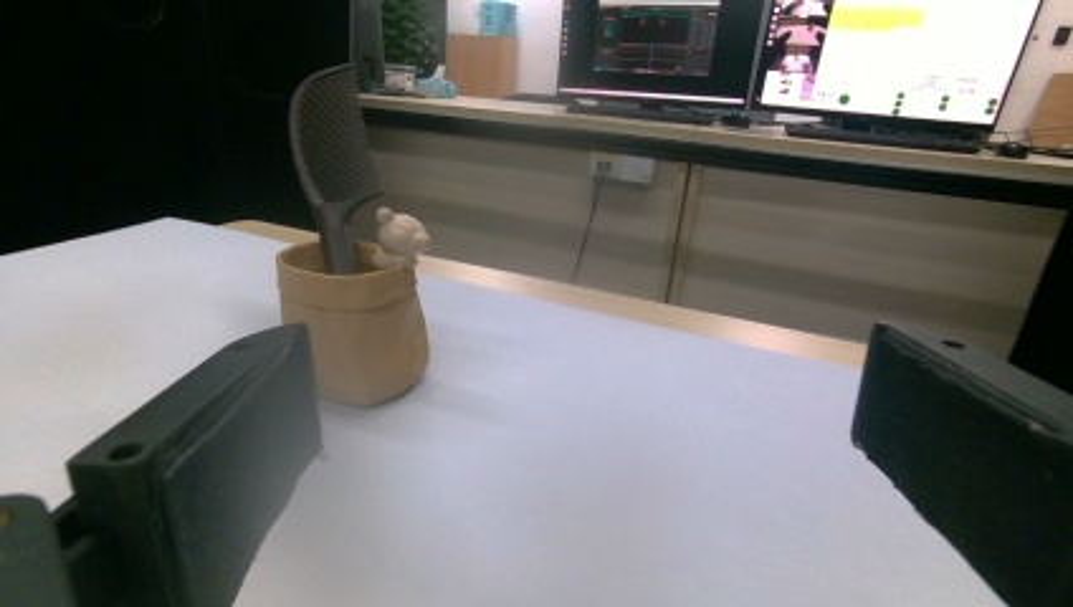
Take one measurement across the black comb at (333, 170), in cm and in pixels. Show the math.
Real span ≈ 4.4 cm
Endpoints: (299, 178), (371, 163)
Span in pixels = √((371 − 299)² + (178 − 163)²) = 74 px
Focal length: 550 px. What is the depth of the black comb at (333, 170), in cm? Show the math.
Distance = focal length × real span / span in pixels = 550 × 4.4 / 74 = 32.7 cm
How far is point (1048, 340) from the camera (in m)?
0.944
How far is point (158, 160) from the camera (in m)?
1.224
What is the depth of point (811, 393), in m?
0.350
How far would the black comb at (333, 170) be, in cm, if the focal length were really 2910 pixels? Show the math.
Distance = focal length × real span / span in pixels = 2910 × 4.4 / 74 = 173.0 cm
